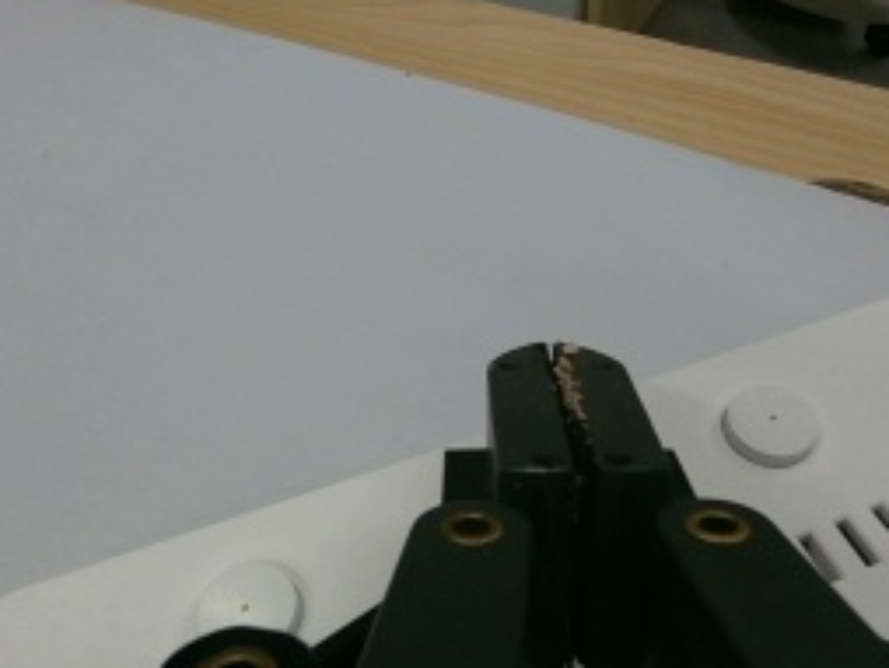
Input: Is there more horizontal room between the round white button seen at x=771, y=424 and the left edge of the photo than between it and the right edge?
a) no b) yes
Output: b
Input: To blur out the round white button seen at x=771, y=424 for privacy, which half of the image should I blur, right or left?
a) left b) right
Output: b
